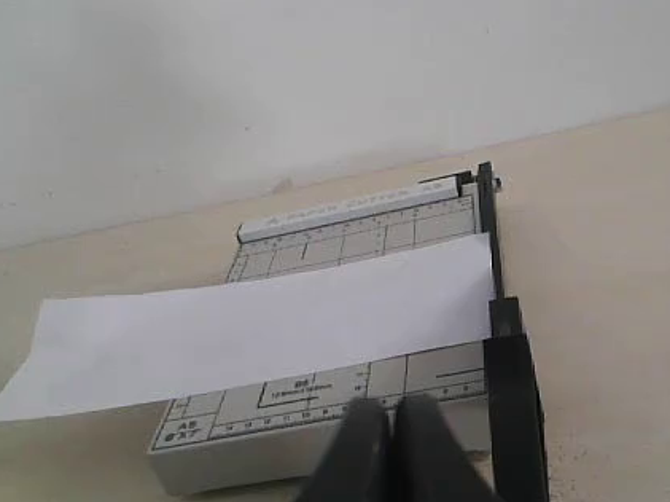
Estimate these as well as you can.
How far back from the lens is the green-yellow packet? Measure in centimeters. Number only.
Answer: Not in the image.
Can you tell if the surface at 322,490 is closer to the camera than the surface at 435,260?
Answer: Yes.
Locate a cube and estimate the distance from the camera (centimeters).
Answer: Not in frame.
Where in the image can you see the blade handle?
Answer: 516,419
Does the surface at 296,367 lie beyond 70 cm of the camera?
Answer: No.
